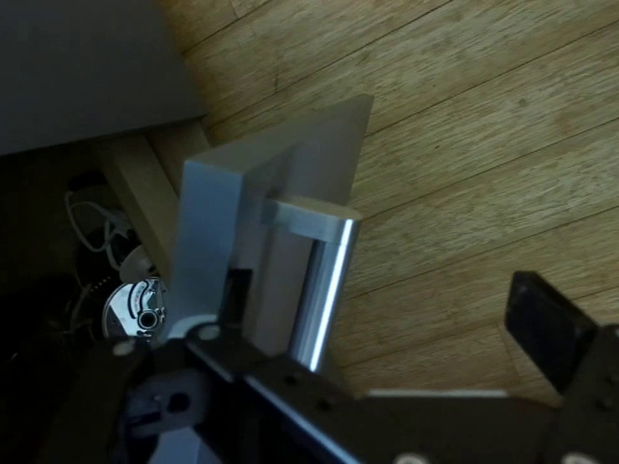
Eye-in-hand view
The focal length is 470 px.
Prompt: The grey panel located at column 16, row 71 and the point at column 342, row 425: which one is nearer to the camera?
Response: point at column 342, row 425

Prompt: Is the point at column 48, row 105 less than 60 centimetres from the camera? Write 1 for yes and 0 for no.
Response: 1

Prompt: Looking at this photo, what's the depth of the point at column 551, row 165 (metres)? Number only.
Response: 0.782

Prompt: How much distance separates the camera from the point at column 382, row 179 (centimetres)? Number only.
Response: 83.5

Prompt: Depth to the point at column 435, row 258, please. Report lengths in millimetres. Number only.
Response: 863

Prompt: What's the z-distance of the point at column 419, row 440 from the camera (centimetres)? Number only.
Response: 7.5

